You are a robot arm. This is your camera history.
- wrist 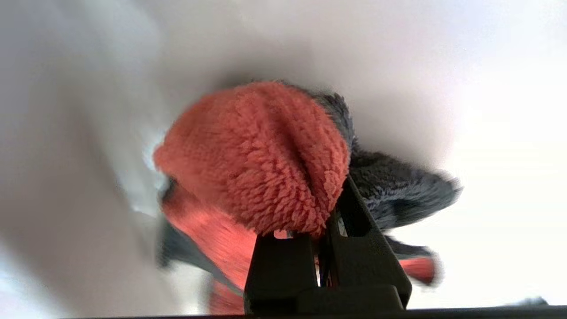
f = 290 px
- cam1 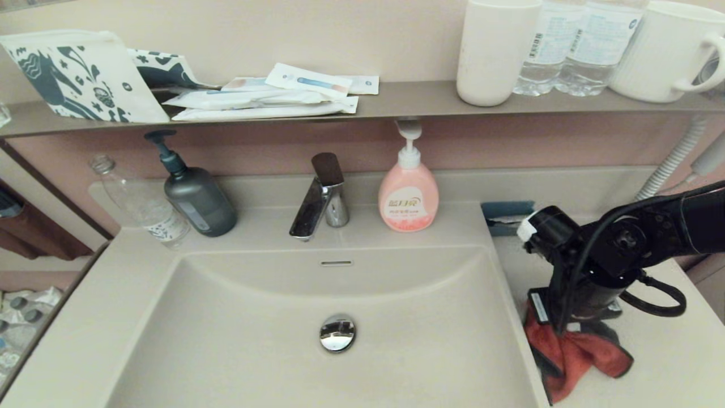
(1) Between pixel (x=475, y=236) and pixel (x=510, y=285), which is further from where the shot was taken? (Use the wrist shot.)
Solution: pixel (x=510, y=285)
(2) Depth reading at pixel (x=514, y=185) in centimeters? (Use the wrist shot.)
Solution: approx. 21.1 cm
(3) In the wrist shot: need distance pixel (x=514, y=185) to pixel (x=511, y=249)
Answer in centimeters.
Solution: approx. 7.8 cm
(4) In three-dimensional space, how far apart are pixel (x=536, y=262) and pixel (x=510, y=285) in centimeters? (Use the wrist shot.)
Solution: approx. 3.5 cm
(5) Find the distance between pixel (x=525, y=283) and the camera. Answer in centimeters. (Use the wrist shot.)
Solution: approx. 27.9 cm
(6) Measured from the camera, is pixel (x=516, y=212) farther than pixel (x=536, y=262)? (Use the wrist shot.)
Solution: nope
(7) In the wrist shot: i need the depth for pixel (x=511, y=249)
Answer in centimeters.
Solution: approx. 25.1 cm
